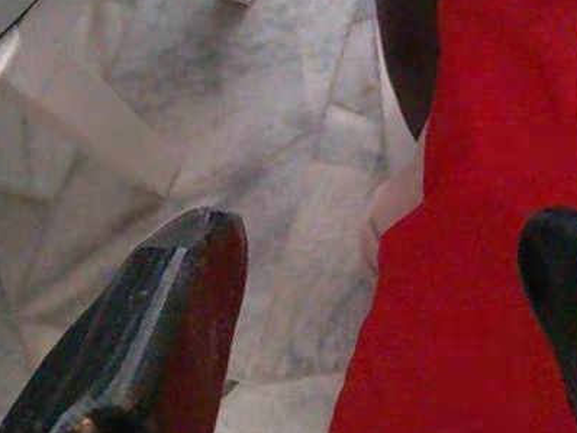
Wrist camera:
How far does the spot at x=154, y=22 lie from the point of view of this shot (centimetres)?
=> 80.7 centimetres from the camera.
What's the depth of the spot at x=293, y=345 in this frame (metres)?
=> It's roughly 0.679 metres from the lens.
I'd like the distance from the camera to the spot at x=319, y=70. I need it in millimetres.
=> 755 millimetres, roughly.
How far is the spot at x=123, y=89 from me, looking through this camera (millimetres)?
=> Around 791 millimetres.
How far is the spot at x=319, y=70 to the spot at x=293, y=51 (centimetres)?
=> About 4.5 centimetres apart.
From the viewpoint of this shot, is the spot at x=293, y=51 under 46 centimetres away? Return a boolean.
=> false
